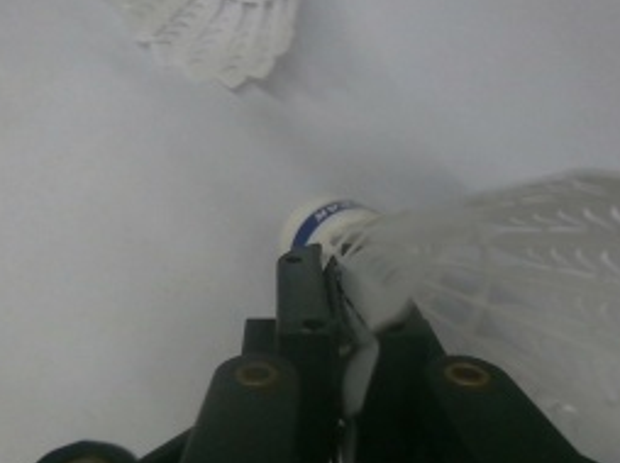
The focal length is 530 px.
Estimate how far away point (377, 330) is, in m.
0.082
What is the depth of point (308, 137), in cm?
16.2
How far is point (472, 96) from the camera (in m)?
0.167
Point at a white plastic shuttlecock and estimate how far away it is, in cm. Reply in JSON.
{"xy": [211, 18], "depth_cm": 17.4}
